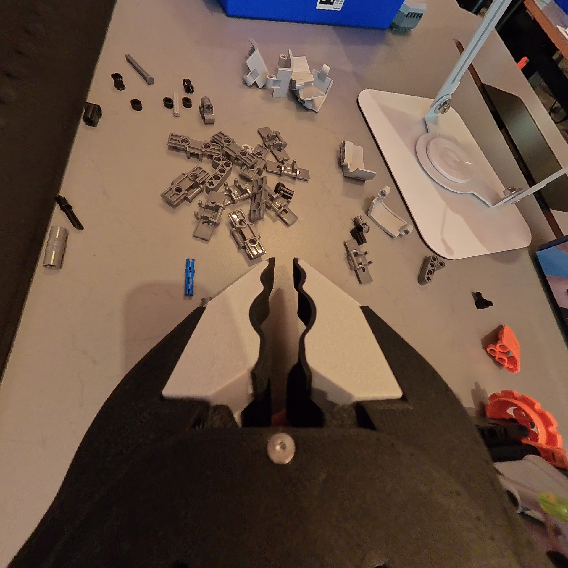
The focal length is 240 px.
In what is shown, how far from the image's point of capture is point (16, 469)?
102 mm

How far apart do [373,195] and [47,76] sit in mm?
254

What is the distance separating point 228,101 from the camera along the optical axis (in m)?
0.217

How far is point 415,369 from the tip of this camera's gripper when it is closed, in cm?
9.9

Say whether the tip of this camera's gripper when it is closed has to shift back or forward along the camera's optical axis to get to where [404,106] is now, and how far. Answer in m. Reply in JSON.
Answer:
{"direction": "forward", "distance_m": 0.142}

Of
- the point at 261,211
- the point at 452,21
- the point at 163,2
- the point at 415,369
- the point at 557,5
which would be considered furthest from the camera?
the point at 557,5

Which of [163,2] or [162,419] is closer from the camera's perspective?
[162,419]

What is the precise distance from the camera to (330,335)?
3.22 inches

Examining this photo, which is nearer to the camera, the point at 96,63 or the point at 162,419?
the point at 162,419

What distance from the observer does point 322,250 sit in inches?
7.44

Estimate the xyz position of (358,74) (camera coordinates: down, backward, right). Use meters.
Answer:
(-0.262, -0.297, 0.093)

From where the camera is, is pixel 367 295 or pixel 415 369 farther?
pixel 367 295

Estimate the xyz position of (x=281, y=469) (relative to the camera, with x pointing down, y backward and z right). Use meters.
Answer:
(0.036, -0.047, 0.000)

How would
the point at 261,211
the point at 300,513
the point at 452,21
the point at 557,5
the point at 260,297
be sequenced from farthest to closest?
the point at 557,5, the point at 452,21, the point at 261,211, the point at 260,297, the point at 300,513

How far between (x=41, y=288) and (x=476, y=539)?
18.8cm

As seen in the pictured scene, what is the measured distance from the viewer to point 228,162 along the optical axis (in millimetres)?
182

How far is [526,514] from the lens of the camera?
0.278 feet

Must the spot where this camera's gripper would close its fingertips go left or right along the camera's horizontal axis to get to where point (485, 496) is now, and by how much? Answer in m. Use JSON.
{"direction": "right", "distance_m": 0.039}

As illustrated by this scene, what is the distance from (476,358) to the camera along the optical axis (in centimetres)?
19.4

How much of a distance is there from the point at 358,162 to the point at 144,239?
0.667 ft

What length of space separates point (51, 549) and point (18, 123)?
0.201 m

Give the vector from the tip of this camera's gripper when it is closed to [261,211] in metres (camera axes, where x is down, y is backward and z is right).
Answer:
(-0.037, -0.018, -0.017)

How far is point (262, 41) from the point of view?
0.264m

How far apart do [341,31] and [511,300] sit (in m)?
0.397

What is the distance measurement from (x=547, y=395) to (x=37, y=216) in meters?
0.388

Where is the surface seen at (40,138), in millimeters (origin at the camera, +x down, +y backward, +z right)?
(-86, -141, -144)

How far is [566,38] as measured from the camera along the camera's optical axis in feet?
3.928
